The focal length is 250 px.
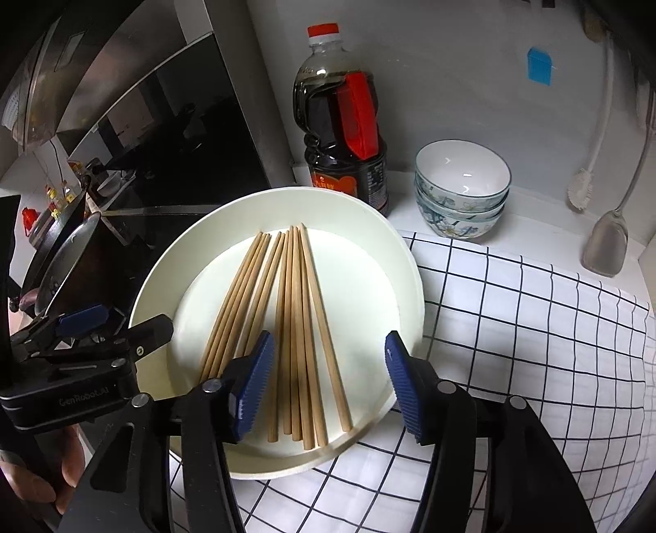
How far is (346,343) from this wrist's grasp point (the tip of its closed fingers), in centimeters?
9.5

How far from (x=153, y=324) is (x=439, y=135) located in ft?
1.22

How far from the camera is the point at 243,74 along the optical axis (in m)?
0.23

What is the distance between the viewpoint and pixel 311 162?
0.27 metres

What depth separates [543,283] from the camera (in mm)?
217

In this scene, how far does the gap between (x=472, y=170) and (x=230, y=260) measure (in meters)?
0.33

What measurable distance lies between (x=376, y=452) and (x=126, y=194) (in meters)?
0.97

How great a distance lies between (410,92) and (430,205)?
0.514 ft

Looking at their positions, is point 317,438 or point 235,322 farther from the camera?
point 235,322

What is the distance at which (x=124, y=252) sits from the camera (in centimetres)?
30.6

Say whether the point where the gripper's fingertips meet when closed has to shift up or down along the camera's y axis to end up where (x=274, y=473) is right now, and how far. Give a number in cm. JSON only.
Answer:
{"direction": "down", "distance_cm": 8.1}

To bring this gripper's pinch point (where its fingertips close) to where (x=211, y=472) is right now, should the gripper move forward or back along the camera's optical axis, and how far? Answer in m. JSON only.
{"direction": "back", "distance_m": 0.088}

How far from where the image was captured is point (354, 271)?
0.26 meters

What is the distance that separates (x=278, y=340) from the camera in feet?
0.76

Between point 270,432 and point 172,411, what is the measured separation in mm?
146

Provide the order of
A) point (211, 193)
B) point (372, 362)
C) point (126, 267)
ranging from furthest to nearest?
point (211, 193)
point (126, 267)
point (372, 362)

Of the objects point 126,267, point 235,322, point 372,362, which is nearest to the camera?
point 372,362

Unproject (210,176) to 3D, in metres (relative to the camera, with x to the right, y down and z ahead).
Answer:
(-0.199, -0.173, 0.365)

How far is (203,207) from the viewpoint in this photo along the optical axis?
43.5 cm

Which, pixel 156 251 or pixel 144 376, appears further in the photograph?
pixel 156 251

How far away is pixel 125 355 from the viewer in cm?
9.0

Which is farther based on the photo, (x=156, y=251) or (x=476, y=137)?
(x=156, y=251)

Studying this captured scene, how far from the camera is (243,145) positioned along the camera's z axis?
29.8cm

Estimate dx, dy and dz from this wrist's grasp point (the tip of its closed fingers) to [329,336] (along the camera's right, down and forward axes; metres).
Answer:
(-0.001, 0.015, 0.095)

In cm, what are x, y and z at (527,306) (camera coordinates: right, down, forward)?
(22.2, 3.1, 21.8)

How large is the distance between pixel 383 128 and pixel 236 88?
205mm

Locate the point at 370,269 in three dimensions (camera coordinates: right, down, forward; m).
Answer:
(0.043, -0.010, 0.261)
